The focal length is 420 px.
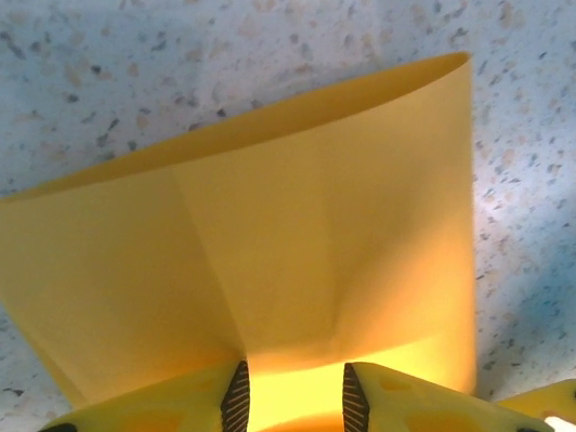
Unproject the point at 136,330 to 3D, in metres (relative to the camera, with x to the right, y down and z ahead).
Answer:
(-0.031, 0.023, 0.085)

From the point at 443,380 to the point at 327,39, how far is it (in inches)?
3.89

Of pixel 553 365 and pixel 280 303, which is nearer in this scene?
pixel 280 303

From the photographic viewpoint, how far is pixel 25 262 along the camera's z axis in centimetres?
7.5

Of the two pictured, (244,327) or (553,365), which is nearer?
(244,327)

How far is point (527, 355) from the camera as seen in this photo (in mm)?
138

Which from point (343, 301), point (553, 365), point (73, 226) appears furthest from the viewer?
point (553, 365)

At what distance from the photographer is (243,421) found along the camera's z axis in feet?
0.282

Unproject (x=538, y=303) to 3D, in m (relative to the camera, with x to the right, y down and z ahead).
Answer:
(0.080, 0.028, 0.132)

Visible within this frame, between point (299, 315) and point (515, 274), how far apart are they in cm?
7.1

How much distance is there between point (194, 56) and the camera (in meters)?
0.076

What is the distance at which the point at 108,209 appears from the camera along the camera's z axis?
0.250ft

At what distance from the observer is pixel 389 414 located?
0.065 metres

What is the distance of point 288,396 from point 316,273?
35mm

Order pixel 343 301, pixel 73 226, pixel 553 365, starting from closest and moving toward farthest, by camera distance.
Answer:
pixel 73 226
pixel 343 301
pixel 553 365

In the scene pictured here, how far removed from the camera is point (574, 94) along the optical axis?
0.364 ft

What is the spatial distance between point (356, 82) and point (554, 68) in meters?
0.058

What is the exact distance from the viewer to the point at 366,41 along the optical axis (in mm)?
87

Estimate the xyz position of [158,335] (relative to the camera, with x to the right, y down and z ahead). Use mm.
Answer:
(-27, 25, 87)

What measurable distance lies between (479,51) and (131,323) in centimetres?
9.7

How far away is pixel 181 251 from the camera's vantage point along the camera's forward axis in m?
0.083

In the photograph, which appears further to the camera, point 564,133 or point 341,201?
point 564,133
